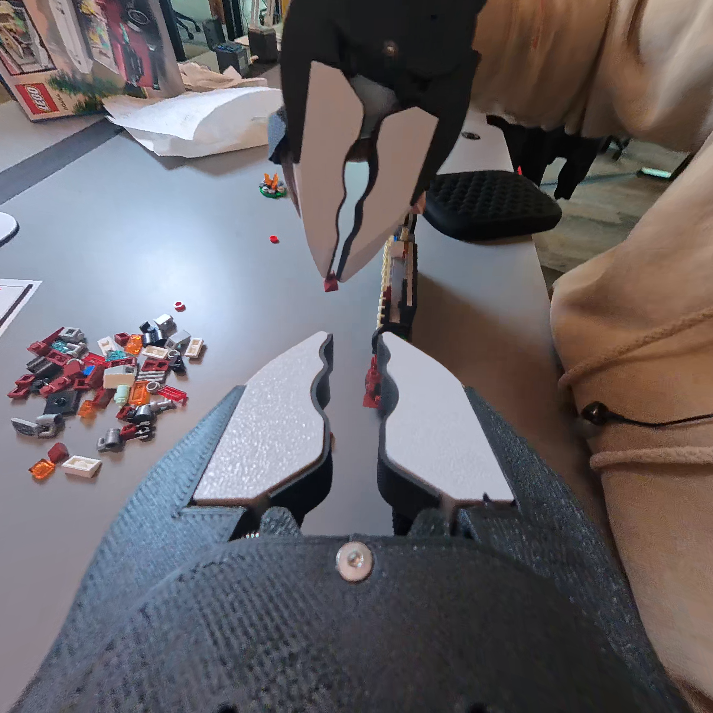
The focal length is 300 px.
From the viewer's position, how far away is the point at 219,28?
2.200 ft

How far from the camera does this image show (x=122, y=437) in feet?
0.60

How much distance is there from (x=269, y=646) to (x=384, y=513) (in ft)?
0.48

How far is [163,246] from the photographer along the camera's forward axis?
291 mm

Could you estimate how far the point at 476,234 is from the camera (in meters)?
0.34

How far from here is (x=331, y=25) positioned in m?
0.13

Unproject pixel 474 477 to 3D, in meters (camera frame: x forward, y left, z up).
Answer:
(0.068, -0.027, -0.027)

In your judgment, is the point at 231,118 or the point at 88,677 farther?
the point at 231,118

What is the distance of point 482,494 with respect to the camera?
6.4 cm

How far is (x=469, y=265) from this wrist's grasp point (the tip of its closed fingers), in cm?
23.2

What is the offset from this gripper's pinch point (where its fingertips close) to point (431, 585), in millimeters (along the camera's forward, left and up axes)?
(-97, -12, -45)

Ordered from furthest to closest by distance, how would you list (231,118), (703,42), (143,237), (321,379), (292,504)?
1. (231,118)
2. (143,237)
3. (703,42)
4. (321,379)
5. (292,504)

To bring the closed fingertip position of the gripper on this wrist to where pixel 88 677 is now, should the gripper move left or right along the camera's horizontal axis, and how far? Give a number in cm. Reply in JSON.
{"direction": "left", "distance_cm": 3.4}

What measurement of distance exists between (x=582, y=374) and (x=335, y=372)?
0.561ft

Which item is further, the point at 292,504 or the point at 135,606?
the point at 292,504

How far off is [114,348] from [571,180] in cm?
143.8

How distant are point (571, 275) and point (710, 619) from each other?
0.756ft

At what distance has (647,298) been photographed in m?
0.19

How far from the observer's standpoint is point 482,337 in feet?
0.86

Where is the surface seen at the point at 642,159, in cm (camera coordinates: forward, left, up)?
(270.4, -258.6, 178.4)

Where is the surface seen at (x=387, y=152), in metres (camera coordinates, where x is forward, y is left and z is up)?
(0.149, -0.015, 0.102)

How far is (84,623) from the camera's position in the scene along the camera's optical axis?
0.150 feet

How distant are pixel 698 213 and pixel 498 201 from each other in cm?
22.3

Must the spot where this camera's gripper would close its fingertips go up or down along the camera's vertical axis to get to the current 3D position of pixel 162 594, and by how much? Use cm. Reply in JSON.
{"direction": "down", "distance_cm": 4.5}

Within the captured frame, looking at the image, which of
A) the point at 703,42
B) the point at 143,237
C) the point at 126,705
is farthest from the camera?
the point at 143,237

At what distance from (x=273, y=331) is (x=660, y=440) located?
0.25 meters

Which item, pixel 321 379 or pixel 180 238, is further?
pixel 180 238
